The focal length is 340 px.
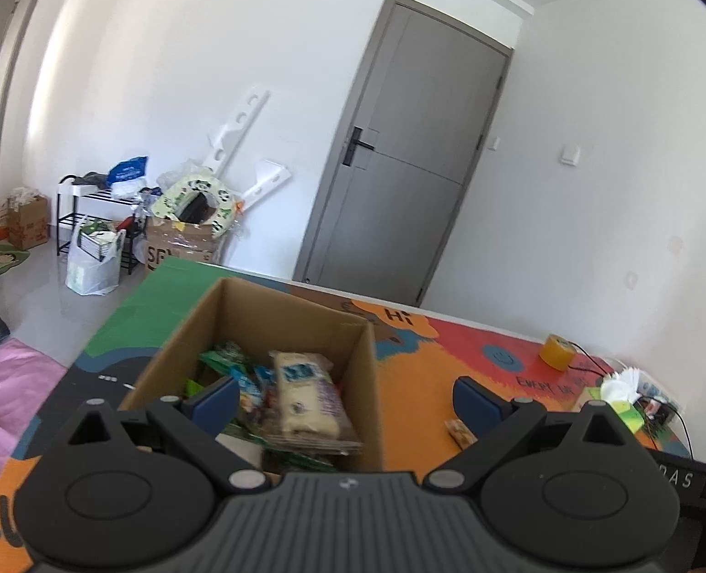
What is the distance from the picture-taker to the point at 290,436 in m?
0.21

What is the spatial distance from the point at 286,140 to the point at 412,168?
0.74 meters

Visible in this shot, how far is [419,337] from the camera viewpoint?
56.4 centimetres

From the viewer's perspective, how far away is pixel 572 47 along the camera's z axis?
109.4cm

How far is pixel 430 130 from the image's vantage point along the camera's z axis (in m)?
1.81

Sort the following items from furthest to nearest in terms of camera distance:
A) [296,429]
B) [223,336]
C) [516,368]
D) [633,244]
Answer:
[633,244], [516,368], [223,336], [296,429]

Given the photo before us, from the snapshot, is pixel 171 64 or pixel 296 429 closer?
pixel 296 429

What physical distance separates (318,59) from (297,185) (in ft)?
2.43

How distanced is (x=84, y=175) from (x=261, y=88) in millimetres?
1243

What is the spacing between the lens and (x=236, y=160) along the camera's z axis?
172.3 centimetres

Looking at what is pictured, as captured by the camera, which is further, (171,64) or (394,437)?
(171,64)

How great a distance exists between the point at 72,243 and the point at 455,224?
2.22 m

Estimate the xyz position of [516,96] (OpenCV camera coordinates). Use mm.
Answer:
(933, -1097, 1572)

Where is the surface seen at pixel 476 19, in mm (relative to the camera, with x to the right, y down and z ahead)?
(765, -1660, 1518)

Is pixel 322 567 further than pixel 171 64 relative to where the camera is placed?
No

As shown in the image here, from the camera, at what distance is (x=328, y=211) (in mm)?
1938

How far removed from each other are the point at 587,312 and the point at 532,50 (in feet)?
5.13

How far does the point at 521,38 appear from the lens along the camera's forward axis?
1.52m

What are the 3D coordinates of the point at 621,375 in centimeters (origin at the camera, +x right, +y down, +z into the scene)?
(44.7, 14.3, 42.2)

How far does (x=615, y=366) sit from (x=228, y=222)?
169.4 cm

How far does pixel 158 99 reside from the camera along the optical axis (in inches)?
58.55

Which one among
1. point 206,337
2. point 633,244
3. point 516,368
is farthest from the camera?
point 633,244

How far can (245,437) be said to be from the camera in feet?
0.76
